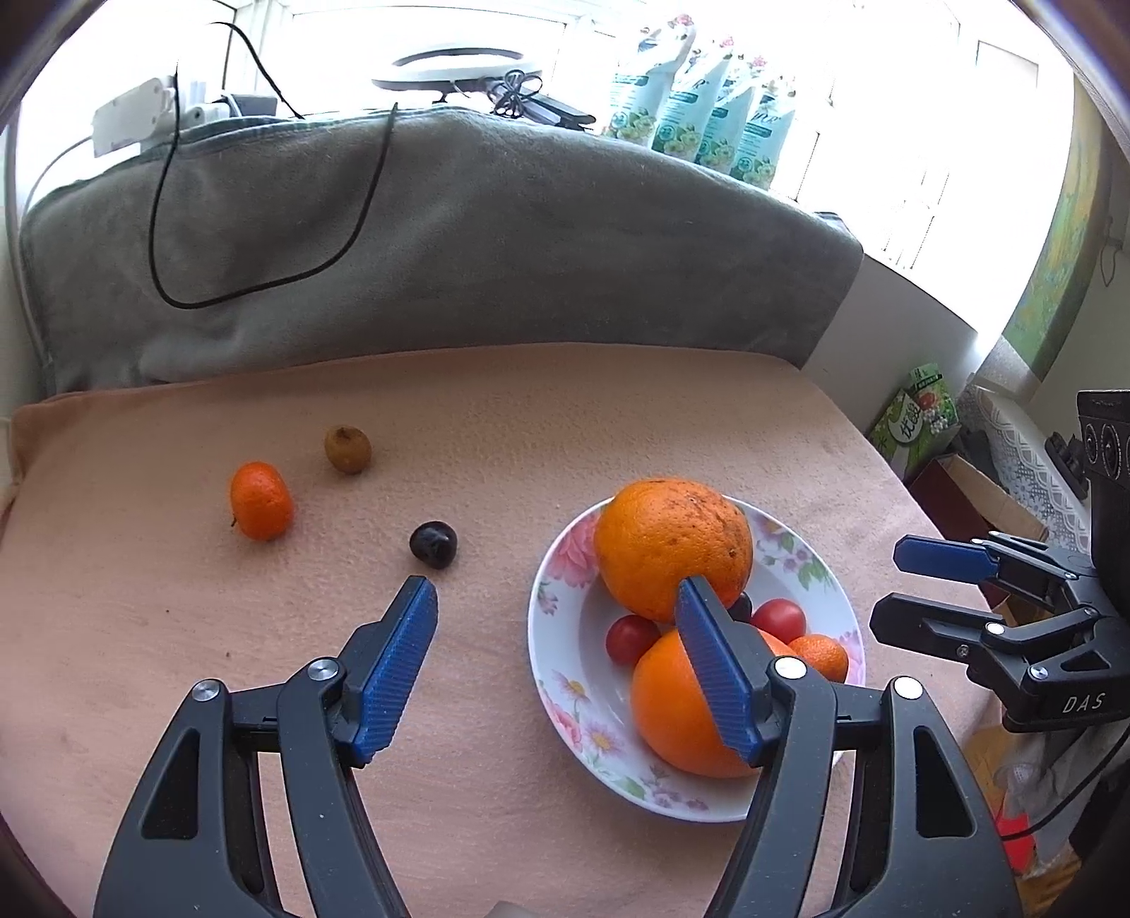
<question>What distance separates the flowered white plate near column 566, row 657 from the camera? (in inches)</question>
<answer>It's 6.7 inches away.</answer>
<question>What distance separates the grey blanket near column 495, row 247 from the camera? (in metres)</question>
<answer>I'd say 0.261 metres.</answer>
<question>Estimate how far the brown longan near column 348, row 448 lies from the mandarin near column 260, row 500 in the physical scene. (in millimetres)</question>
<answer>I get 63 millimetres.</answer>
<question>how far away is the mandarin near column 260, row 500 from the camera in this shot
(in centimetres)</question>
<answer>About 17.9 centimetres from the camera.</answer>
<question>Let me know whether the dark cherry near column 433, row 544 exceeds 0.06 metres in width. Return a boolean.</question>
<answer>false</answer>
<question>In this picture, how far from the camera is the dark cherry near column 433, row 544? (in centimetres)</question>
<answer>Roughly 20.4 centimetres.</answer>
